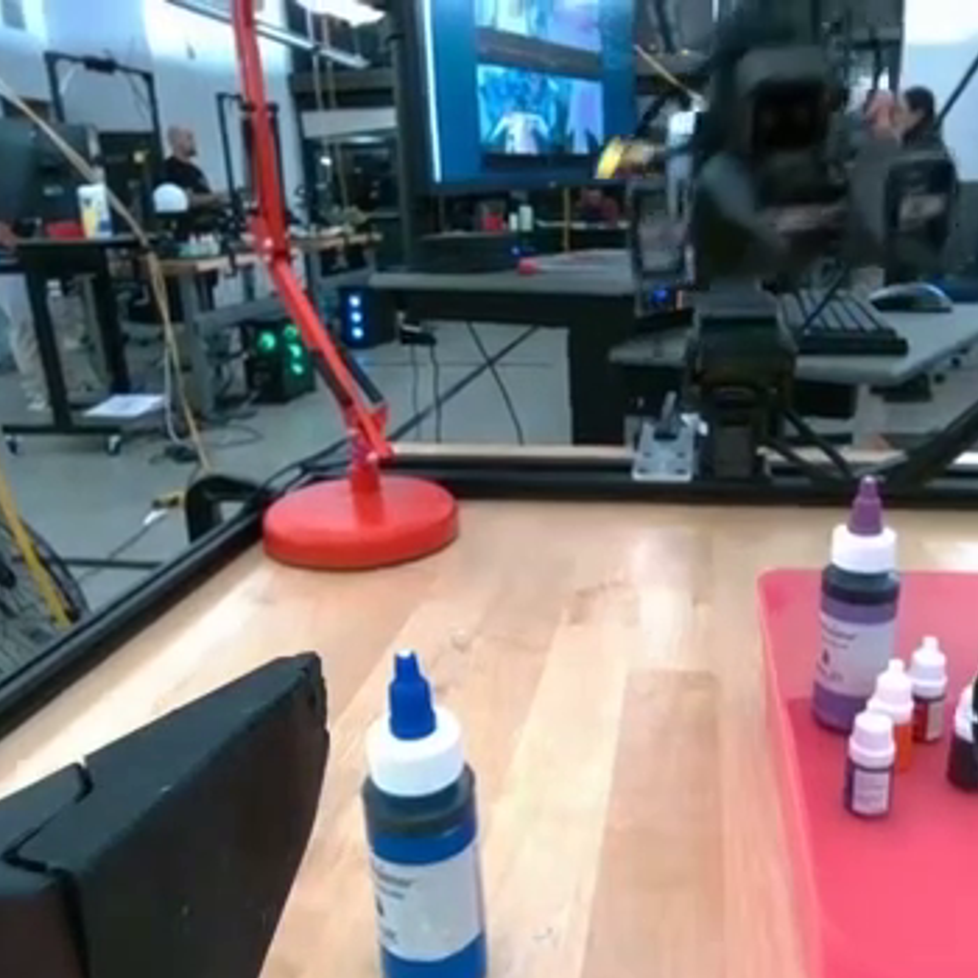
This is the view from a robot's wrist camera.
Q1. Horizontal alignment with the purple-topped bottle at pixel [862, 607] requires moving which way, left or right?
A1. Right

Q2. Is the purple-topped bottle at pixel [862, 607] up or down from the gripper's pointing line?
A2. Down

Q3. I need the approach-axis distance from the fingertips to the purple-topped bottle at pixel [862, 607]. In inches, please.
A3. Approximately 10.6 in

